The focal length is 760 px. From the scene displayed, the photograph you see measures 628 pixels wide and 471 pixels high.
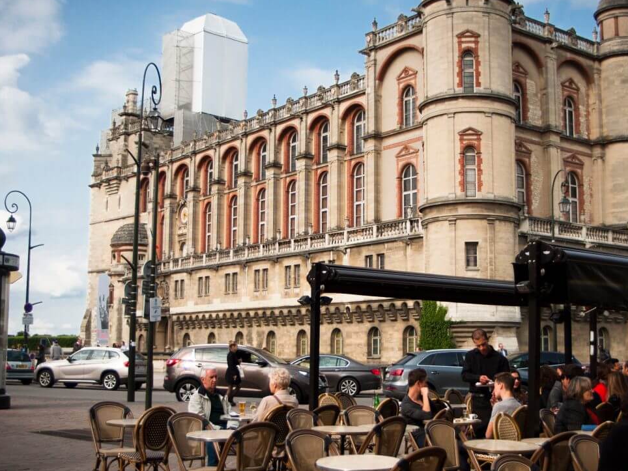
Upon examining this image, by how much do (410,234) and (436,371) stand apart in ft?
54.0

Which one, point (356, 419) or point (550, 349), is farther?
point (550, 349)

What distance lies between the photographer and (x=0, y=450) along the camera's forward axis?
12.5 meters

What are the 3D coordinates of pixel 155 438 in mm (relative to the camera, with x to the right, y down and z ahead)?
(-1857, 2384, 8932)

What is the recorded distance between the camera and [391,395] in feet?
74.4

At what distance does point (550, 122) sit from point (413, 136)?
304 inches

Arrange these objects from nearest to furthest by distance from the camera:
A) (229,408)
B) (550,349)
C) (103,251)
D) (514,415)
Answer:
(514,415) → (229,408) → (550,349) → (103,251)

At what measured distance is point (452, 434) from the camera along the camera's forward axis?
7940mm

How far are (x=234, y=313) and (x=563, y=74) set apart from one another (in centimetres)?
2634

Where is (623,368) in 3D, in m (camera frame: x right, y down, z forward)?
(7.59, 3.26, 18.19)

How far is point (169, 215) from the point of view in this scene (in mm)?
66145

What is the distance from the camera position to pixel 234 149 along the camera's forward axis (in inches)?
2344

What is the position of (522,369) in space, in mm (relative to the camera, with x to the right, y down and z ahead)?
(7349, 4726, 26252)

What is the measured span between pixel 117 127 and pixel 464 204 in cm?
4887

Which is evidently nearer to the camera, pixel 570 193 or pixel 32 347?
pixel 570 193

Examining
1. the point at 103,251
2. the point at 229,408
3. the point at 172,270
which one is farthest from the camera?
the point at 103,251

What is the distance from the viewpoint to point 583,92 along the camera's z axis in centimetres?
4497

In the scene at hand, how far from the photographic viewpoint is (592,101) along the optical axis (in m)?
44.9

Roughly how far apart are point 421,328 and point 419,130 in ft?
38.0

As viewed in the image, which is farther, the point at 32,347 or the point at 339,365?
the point at 32,347

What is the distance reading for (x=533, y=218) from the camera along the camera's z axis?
38.7 m

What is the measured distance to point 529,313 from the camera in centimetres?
847

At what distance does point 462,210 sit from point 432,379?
14.9 metres
